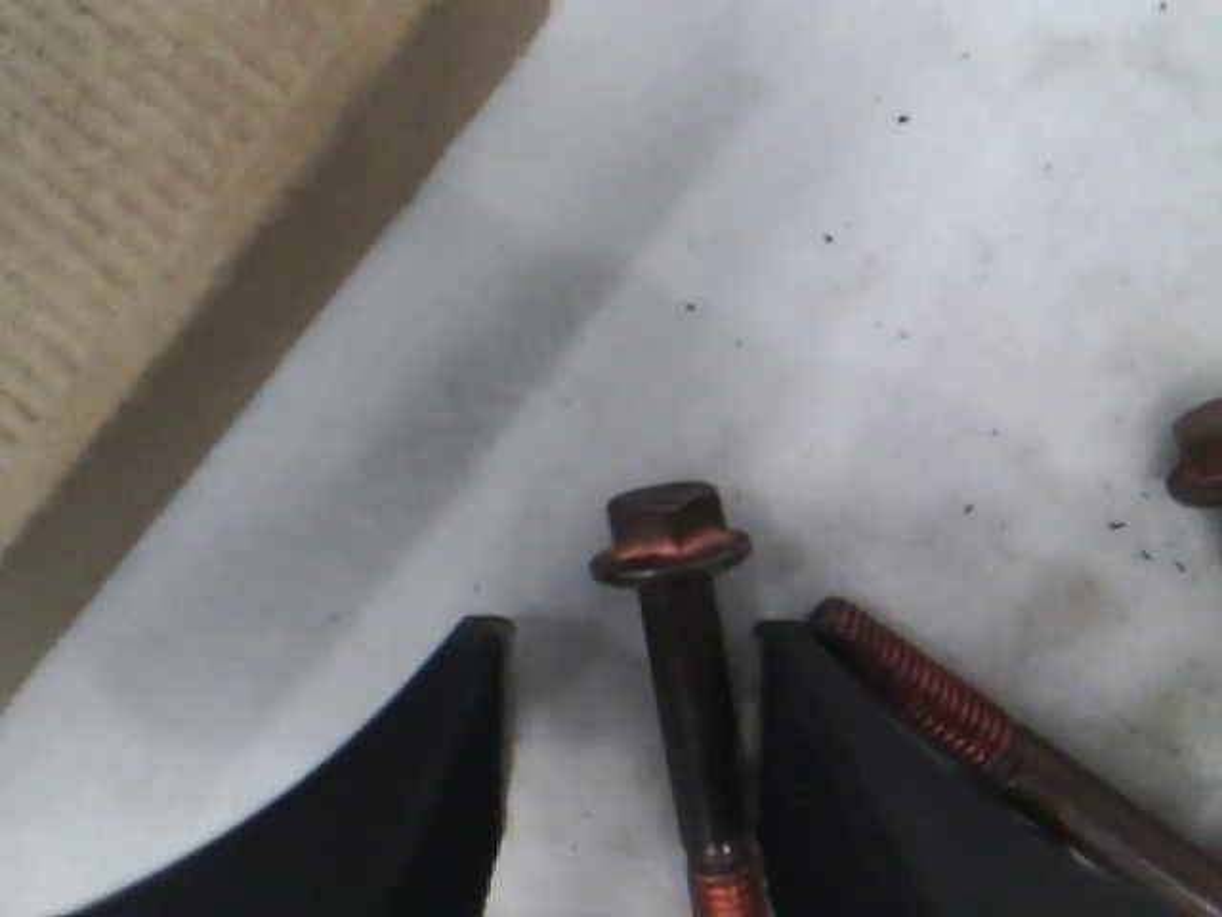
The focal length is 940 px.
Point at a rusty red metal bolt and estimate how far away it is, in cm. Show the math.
Pixel: (684, 631)
Edge pixels: (668, 484), (683, 843)
Size in the image = sqrt((683 - 668)^2 + (843 - 484)^2) = 359 px
True size ≈ 4.6 cm
Depth = focal length * true size / size in the image = 940 * 4.6 / 359 = 12.0 cm
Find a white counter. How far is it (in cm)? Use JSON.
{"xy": [917, 285], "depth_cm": 12.7}
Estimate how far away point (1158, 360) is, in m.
0.128
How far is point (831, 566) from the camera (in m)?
0.128
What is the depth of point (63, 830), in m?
0.127
